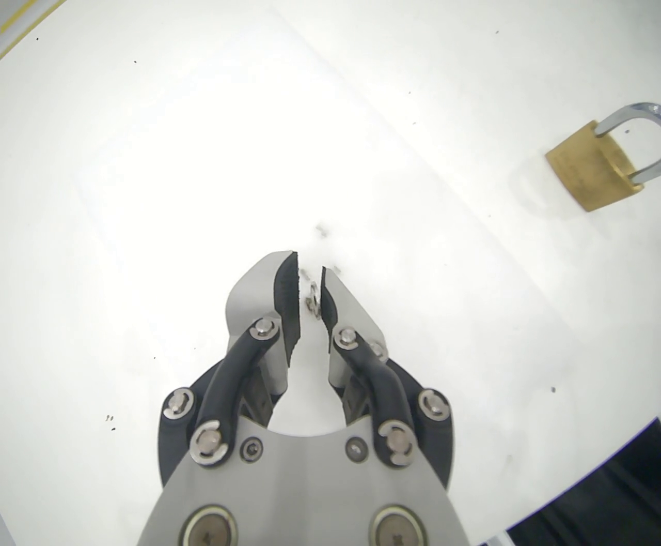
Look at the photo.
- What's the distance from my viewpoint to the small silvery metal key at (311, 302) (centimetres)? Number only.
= 14.9
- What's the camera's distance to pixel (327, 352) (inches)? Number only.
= 5.7
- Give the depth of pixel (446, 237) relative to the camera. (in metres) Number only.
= 0.146
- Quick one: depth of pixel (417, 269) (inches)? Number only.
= 5.7
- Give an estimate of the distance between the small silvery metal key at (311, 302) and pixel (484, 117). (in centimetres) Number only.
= 16.2
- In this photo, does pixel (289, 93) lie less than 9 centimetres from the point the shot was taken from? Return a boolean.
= false
